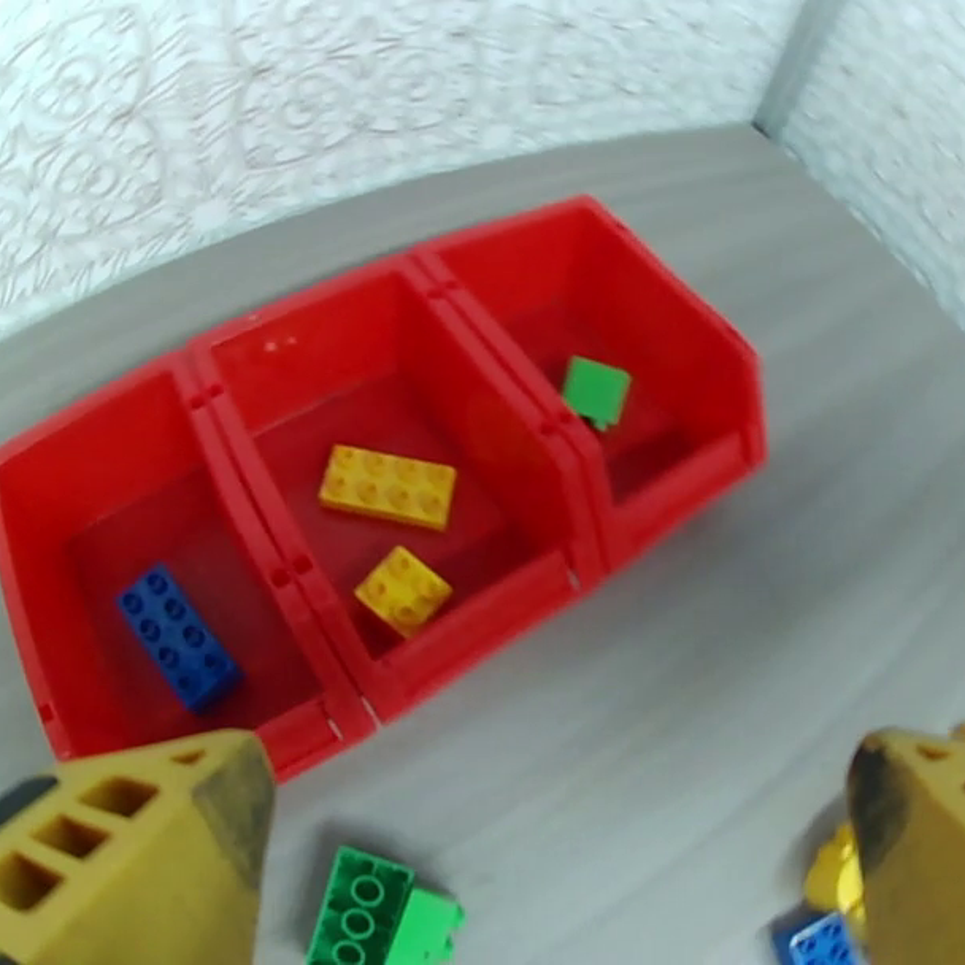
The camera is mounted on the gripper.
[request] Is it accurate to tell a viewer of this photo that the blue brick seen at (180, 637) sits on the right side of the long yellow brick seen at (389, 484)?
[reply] no
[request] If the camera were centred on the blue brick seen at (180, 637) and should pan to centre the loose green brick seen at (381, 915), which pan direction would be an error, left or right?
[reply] left
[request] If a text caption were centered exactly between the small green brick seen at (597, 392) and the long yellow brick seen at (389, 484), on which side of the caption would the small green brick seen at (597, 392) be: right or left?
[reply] right
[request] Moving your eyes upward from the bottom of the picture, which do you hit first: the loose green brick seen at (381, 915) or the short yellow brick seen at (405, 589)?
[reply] the loose green brick
